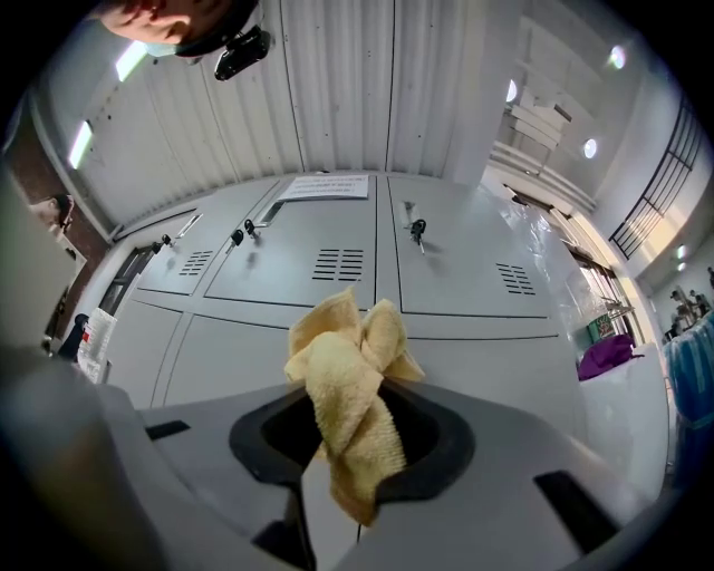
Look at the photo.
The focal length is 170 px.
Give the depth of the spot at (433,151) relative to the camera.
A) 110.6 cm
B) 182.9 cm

A

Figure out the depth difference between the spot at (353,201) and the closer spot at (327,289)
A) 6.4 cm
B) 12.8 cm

B

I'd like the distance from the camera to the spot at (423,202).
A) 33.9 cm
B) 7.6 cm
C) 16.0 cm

A

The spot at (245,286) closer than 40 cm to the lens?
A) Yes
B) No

A

